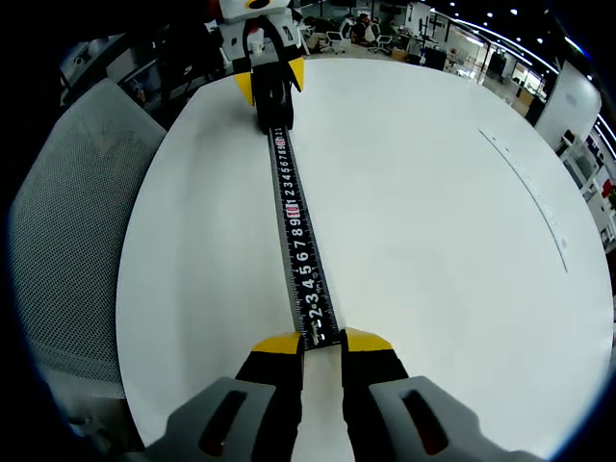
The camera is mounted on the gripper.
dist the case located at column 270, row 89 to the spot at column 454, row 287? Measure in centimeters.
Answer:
Estimated: 27.4cm.
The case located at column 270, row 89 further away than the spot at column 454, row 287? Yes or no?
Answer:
yes
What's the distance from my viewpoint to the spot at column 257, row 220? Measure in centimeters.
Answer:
It's about 17.1cm away.
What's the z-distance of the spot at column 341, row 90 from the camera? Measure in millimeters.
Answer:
299mm.
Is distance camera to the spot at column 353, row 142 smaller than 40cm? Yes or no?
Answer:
yes
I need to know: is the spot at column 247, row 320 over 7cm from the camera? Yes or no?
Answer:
yes
